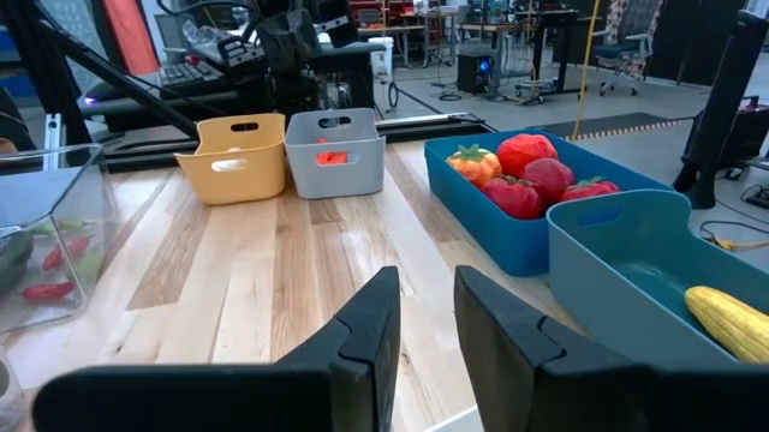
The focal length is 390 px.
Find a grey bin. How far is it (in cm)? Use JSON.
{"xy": [343, 126], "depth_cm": 68.4}
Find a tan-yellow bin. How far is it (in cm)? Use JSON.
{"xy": [233, 168], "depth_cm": 51.3}
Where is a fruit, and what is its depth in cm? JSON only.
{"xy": [735, 323], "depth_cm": 27.1}
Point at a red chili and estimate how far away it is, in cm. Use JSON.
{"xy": [49, 292], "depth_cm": 34.0}
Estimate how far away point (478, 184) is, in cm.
47.8
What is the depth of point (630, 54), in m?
5.731
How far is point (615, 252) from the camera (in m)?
0.371
